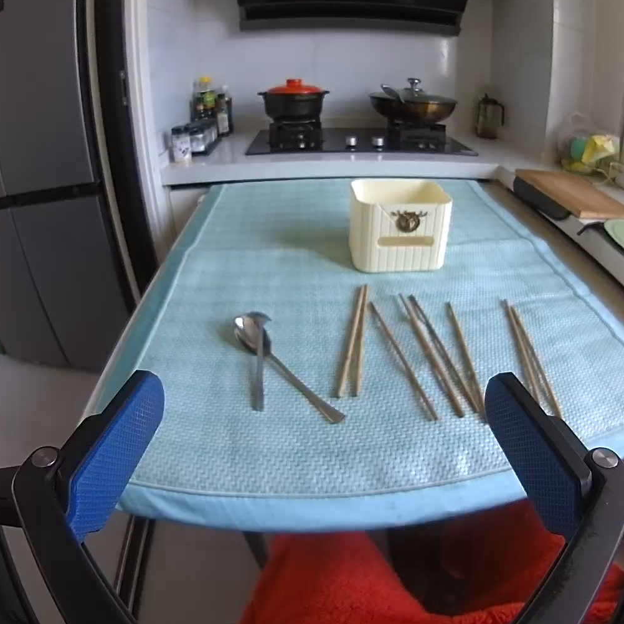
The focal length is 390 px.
To look directly at the fridge at pixel x=22, y=228, should a person facing the camera head-on turn right or left?
A) right
B) left
Answer: A)
Suppose the image is cut in two down the middle and only the right piece is saved. Is the part of the fridge at pixel x=22, y=228 in the saved piece?
A) no
B) yes
Answer: A)
